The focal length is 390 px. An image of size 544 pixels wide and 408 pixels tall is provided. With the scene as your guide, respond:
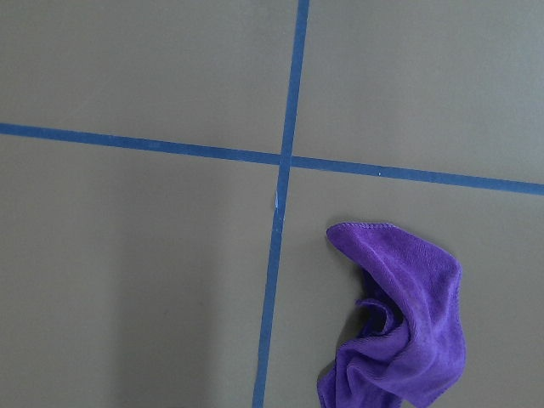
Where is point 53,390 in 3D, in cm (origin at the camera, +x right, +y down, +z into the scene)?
(-19.9, 17.1, 35.5)

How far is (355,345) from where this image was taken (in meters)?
0.33

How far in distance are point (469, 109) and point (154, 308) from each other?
344 millimetres

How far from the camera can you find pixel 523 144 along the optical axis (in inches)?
14.44

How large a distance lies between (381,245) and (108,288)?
0.818 ft

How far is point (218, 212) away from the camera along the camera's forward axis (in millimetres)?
359

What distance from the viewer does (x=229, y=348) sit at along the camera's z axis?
36.0 cm

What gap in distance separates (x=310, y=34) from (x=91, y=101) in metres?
0.21

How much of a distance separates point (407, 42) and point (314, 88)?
0.10 meters

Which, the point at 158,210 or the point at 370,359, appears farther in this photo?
the point at 158,210

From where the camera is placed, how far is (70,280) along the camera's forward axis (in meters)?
0.36

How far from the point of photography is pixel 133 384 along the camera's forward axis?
35.7 cm

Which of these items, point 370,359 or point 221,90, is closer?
point 370,359

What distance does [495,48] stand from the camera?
1.200ft

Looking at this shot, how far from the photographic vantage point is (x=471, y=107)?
1.199ft

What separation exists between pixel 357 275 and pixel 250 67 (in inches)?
8.50

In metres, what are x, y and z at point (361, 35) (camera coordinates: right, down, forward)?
(0.082, -0.155, 0.363)

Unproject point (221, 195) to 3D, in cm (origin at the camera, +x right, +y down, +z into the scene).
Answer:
(-4.7, -0.7, 36.0)

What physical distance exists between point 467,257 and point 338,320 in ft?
0.44

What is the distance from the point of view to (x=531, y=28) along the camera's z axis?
36.7 centimetres

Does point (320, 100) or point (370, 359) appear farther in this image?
point (320, 100)
